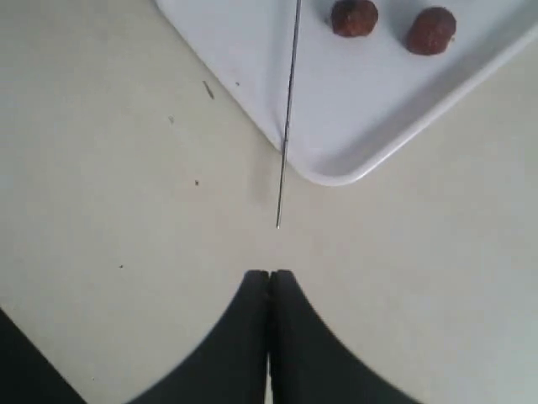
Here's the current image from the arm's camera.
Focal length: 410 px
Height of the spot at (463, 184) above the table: 0 in
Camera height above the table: 11 in
